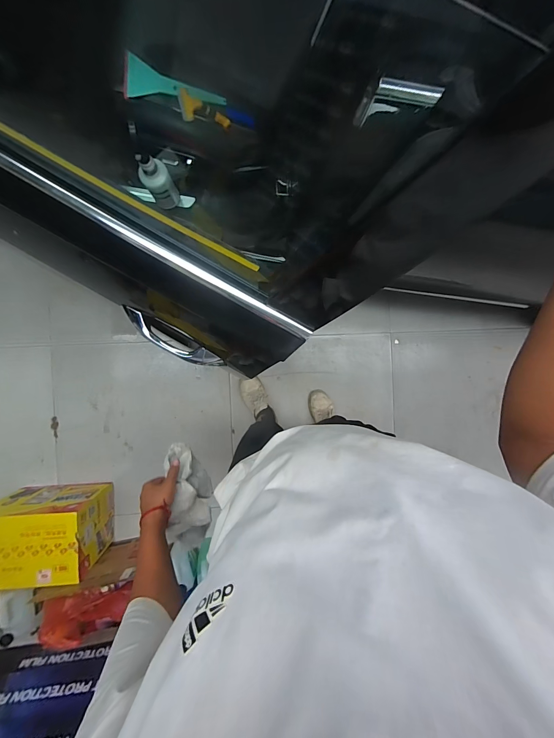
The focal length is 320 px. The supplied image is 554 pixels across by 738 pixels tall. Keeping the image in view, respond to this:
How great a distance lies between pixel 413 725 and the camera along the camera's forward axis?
0.147 meters

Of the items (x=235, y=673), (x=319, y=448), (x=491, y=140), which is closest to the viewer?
(x=235, y=673)

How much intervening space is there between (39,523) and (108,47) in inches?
60.44

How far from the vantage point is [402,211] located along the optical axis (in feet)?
1.678

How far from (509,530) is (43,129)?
4.154 ft

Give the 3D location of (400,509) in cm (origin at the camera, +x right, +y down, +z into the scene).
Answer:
(10.1, 11.5, 25.8)

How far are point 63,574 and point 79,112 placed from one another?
1.539 m

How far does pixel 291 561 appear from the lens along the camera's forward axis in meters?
0.241

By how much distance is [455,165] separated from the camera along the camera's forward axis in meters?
0.455

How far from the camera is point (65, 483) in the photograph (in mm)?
1420

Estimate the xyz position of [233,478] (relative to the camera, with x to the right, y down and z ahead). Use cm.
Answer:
(-7.4, 18.8, 54.1)

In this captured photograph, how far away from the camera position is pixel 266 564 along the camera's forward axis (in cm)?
24.7

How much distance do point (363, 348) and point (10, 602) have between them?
178.2cm

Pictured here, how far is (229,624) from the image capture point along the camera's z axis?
223 mm

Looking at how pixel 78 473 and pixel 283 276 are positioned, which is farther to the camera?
pixel 78 473

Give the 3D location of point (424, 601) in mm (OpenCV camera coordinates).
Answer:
(91, 143, 194)

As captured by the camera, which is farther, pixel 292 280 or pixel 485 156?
pixel 292 280

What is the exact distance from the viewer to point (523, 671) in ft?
0.519

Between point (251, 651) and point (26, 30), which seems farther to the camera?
point (26, 30)

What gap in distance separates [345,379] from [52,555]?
137.5cm

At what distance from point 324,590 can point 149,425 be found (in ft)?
4.547

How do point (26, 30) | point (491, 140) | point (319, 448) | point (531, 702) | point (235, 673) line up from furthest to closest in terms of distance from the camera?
point (26, 30) → point (491, 140) → point (319, 448) → point (235, 673) → point (531, 702)

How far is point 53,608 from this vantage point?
1.187m
